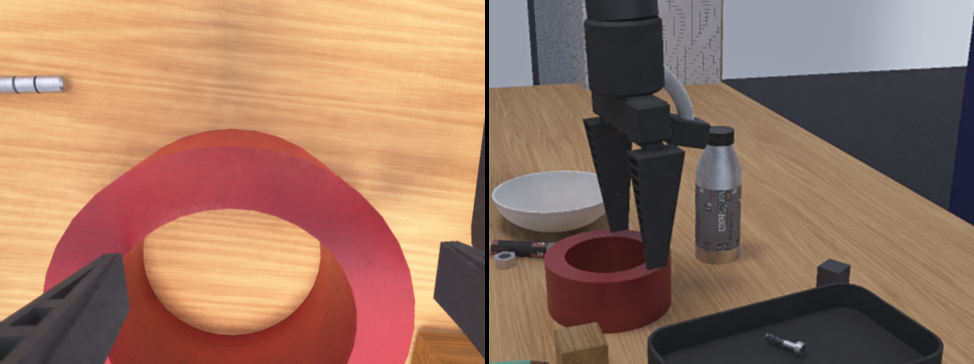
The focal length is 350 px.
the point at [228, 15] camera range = 129 mm
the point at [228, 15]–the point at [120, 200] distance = 79 mm
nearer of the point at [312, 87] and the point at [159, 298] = The point at [312, 87]
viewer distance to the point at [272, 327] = 159 mm
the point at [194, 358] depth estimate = 142 mm
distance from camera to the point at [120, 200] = 95 mm
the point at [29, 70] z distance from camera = 132 mm
